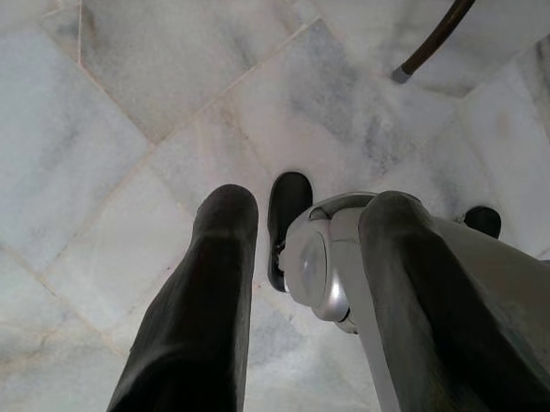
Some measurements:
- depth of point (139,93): 594 mm
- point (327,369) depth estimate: 662 mm
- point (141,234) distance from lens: 623 mm
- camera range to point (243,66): 596 mm
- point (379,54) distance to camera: 601 mm
